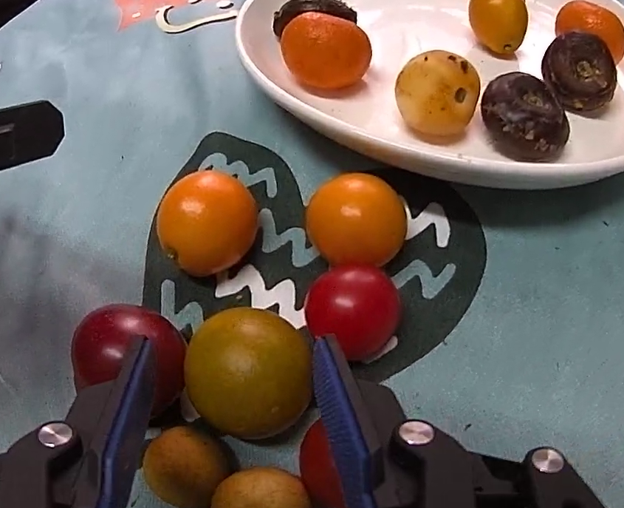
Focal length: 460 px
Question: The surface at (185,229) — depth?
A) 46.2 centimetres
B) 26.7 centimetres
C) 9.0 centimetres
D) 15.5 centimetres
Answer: D

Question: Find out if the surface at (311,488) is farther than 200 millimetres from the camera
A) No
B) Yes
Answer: A

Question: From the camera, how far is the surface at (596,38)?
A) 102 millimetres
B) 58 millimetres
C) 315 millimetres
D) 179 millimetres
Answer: D

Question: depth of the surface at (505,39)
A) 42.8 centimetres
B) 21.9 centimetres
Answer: B

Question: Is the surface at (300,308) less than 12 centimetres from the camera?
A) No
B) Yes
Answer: A

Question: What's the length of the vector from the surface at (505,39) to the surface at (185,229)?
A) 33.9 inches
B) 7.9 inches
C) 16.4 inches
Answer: B

